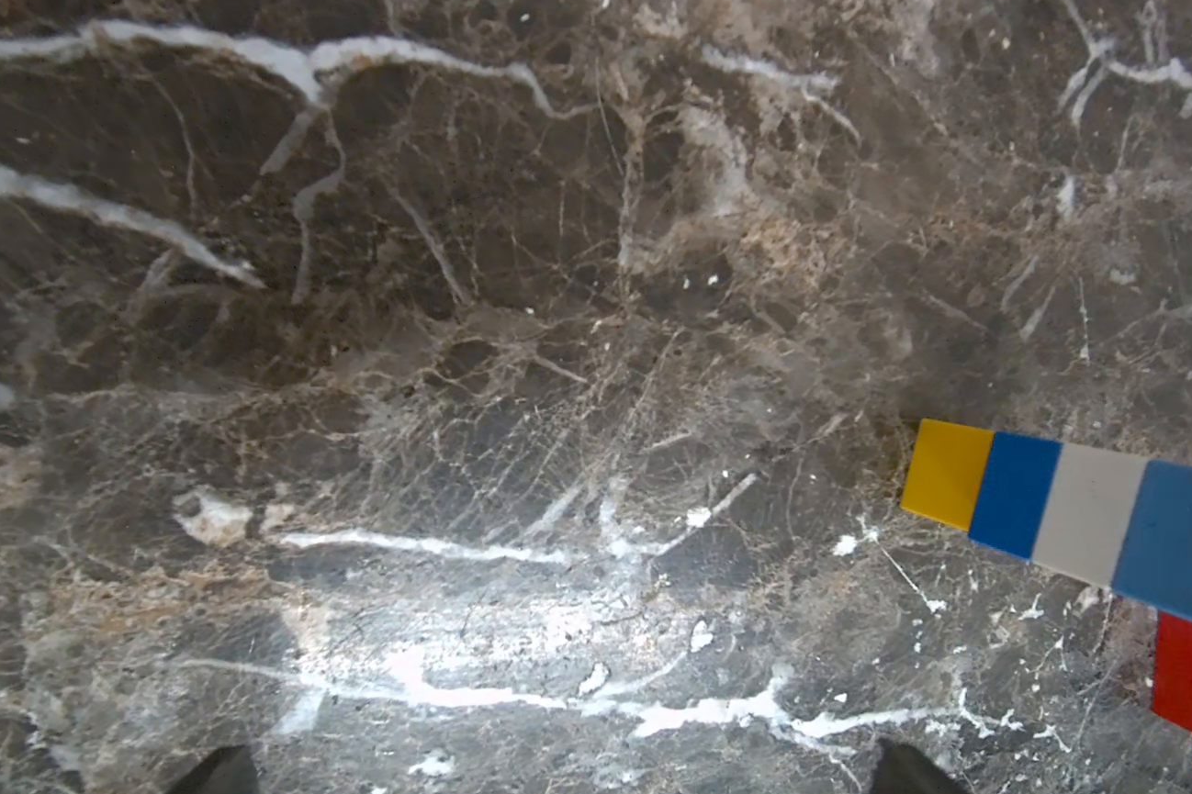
In the real world, the longest dimension of the blue block at x=1020, y=462 is about 3 centimeters.
